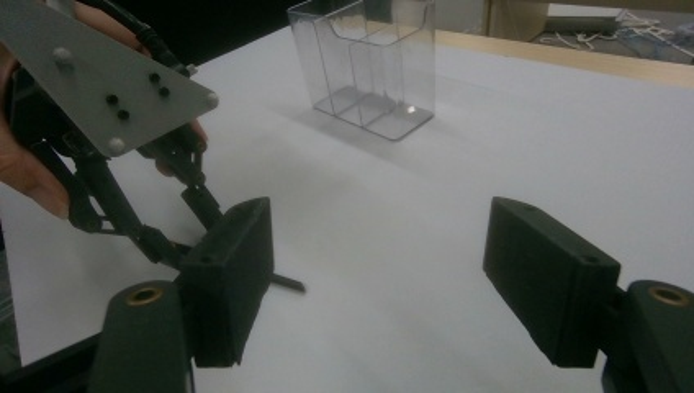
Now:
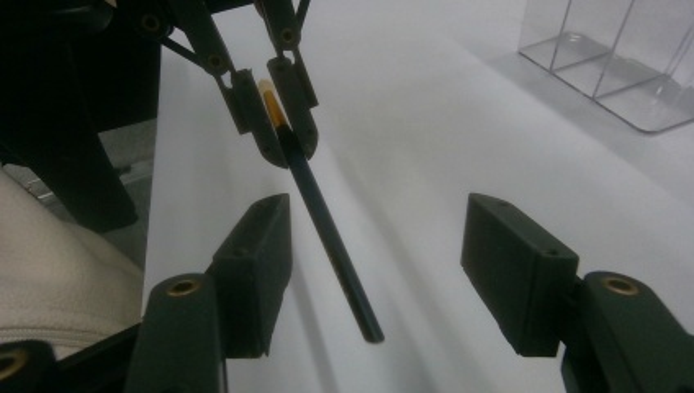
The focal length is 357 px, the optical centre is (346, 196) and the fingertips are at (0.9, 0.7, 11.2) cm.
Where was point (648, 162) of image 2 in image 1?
[402, 160]
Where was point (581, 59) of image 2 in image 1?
[352, 103]
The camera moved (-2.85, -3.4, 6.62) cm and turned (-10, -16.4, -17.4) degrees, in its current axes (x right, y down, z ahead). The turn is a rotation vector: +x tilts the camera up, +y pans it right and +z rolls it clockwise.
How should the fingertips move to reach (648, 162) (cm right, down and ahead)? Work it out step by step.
In image 1: (402, 160)
Lens distortion: small
With the camera's turn undone = (402, 160) rotated by (10, 16.4, 17.4) degrees = (537, 127)
Disparity in x = 537 - 648 = -111 px
Pixels from centre = 537 - 346 = 191 px
Depth = (focal length * move right - pixels from centre * move ahead) / disparity = (357 * (-2.85) - 191 * 6.62) / (-111) = (-1017.45 - 1264.42) / (-111) = -2281.87 / (-111) = 20.6 cm
Right of the camera ≈ 17.7 cm
Down from the camera ≈ -1.9 cm
From the fingertips = (right, down, depth) - fingertips = (17.7, -1.9, 20.6) - (0.9, 0.7, 11.2) = (16.8, -2.6, 9.4) cm
Is that point where the fingertips would close? no
